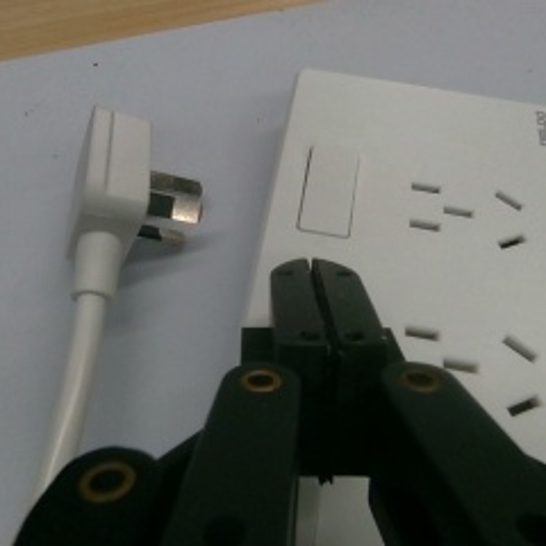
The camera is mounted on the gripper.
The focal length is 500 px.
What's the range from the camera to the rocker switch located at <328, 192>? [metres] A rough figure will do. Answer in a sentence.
The estimated depth of the rocker switch located at <328, 192> from the camera is 0.13m.
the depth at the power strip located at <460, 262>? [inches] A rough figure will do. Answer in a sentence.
In camera coordinates, the power strip located at <460, 262> has a depth of 5in.
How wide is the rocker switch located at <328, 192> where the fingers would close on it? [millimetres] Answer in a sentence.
A gripper closing on the rocker switch located at <328, 192> needs an opening of about 14mm.
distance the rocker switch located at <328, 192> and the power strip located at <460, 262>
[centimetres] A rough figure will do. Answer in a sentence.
A string stretched from the rocker switch located at <328, 192> to the power strip located at <460, 262> would measure 4cm.
